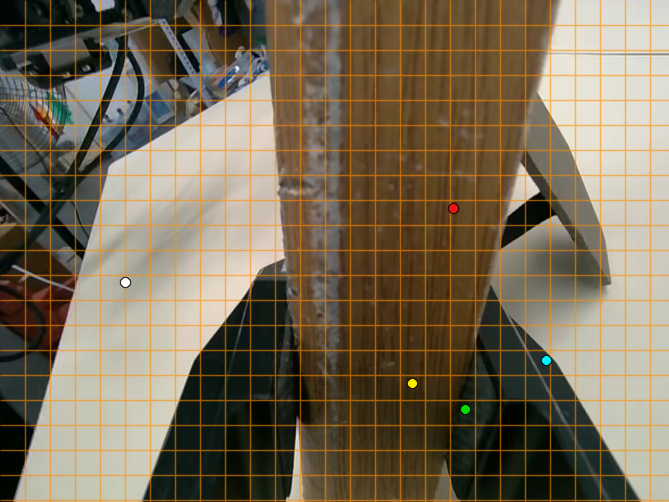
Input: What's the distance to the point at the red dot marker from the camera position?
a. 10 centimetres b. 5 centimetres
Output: b
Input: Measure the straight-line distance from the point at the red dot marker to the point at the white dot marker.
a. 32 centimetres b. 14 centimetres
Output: a
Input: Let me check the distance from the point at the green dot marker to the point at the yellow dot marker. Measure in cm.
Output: 1 centimetre
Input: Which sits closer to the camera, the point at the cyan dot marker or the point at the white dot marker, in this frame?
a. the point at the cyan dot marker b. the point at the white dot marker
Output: a
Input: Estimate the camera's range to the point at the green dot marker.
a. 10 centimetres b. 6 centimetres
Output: b
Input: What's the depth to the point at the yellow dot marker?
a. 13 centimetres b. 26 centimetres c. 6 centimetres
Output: c
